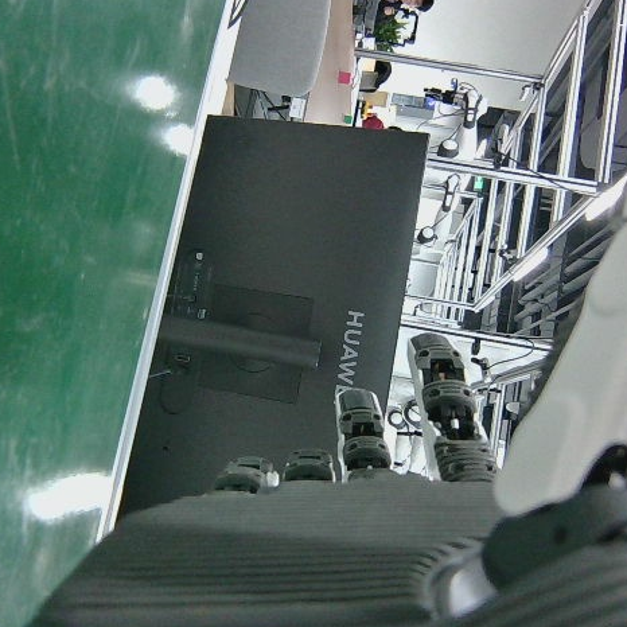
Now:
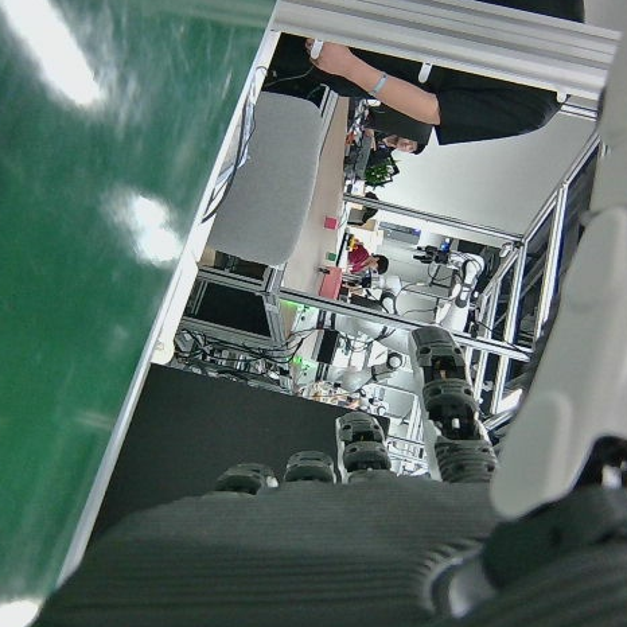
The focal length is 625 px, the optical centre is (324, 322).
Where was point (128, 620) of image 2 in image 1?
on the gripper
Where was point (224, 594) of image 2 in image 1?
on the gripper
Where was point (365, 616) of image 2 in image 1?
on the gripper
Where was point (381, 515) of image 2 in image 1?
on the gripper
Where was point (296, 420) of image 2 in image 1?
[346, 145]
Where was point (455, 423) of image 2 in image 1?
on the gripper
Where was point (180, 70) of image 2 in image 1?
out of view
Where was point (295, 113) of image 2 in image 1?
out of view
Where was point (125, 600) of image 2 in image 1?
on the gripper
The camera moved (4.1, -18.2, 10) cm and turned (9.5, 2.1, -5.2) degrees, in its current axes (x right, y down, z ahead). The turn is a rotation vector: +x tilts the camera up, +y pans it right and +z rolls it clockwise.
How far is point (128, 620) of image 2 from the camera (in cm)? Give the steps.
Match in image 1: it moves with the camera, so can't triangulate
Depth ≈ 7.5 cm
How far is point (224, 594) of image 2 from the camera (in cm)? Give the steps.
Match in image 1: it moves with the camera, so can't triangulate
Depth ≈ 7.7 cm
